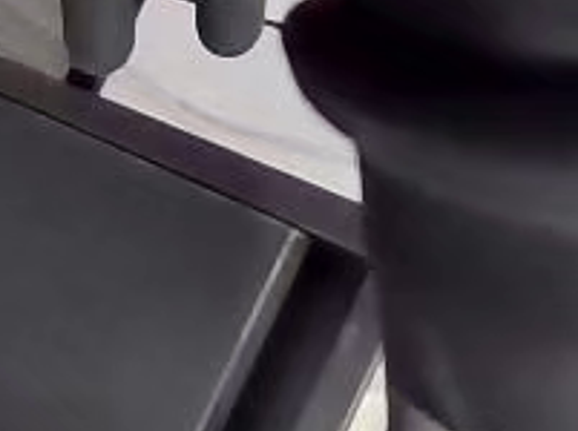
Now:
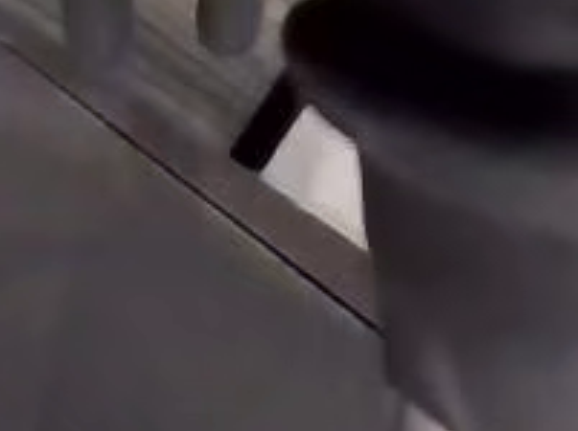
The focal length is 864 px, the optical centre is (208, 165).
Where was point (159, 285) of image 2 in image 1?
[50, 199]
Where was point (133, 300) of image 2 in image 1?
[29, 215]
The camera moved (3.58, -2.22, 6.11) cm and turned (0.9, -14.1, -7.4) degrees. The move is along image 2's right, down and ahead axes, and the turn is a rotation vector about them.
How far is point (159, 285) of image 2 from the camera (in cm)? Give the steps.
Match in image 1: (50, 199)
Lens distortion: small
Corrected for the turn = (50, 199) rotated by (-0.9, 14.1, 7.4) degrees = (260, 205)
Shift in x = 260 - 159 = 101 px
Pixels from centre = 260 - 208 = 52 px
Depth = (focal length · move right - pixels from centre · move ahead) / shift = (864 · 3.58 - 52 · 6.11) / 101 = (3093.12 - 317.72) / 101 = 2775.4 / 101 = 27.5 cm
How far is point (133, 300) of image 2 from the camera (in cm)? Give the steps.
Match in image 1: (29, 215)
Lens distortion: small
Corrected for the turn = (29, 215) rotated by (-0.9, 14.1, 7.4) degrees = (238, 218)
Shift in x = 238 - 133 = 105 px
Pixels from centre = 238 - 208 = 30 px
Depth = (focal length · move right - pixels from centre · move ahead) / shift = (864 · 3.58 - 30 · 6.11) / 105 = (3093.12 - 183.3) / 105 = 2909.82 / 105 = 27.7 cm
